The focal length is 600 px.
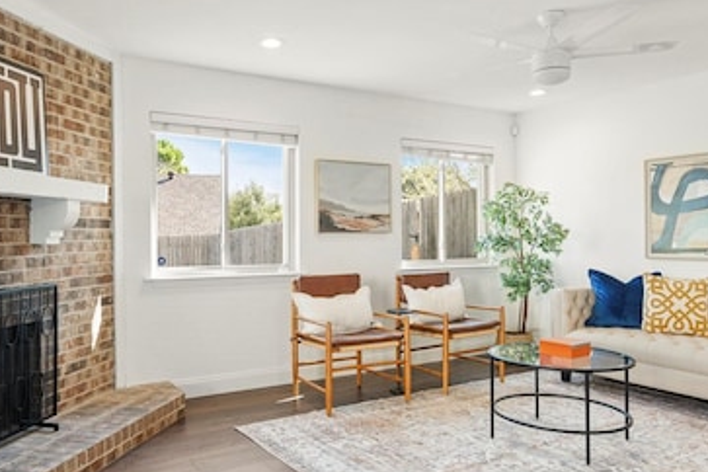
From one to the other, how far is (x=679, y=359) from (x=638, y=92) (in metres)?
2.35

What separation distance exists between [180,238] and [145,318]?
645 mm

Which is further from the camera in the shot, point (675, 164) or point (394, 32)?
point (675, 164)

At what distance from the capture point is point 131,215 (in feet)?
13.6

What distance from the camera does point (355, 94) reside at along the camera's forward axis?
520 centimetres

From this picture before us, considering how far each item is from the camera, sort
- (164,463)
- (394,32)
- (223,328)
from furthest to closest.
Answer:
(223,328), (394,32), (164,463)

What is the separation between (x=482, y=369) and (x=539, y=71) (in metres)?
2.83

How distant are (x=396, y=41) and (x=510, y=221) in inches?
91.3

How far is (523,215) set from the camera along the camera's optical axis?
5756 millimetres

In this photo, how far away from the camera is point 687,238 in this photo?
16.0 feet

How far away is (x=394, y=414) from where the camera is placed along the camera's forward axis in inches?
157

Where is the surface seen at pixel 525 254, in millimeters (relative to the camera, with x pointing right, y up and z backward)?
(1570, -167, -5669)

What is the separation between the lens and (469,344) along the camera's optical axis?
5802 millimetres

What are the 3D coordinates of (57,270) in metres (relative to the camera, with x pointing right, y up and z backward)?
(-1.76, -0.20, -3.44)

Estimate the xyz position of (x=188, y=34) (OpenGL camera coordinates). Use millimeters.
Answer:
(-1038, 1259, -3649)

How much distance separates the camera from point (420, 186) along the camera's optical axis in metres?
5.76

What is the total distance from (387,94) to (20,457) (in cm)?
396

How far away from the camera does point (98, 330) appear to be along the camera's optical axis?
3.83 m

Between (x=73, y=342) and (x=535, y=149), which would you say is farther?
(x=535, y=149)

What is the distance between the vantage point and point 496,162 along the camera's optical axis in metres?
6.21

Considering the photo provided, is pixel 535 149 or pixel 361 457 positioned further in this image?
pixel 535 149

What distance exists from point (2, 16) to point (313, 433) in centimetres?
287

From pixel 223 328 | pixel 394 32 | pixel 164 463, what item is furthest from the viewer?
pixel 223 328
